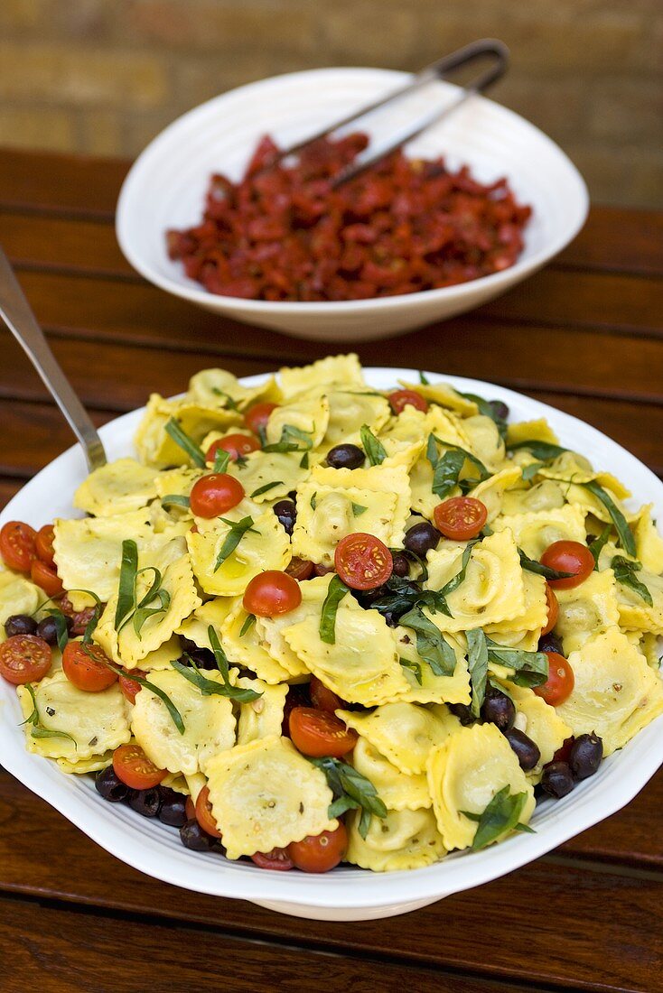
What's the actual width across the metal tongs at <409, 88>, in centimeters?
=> 2.9
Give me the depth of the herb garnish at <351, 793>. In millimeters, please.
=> 598
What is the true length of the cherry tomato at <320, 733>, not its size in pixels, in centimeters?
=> 2.7
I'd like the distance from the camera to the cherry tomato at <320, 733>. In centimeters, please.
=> 60.0
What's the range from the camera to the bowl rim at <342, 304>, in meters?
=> 0.805
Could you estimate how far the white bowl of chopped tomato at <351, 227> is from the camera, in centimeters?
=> 87.7
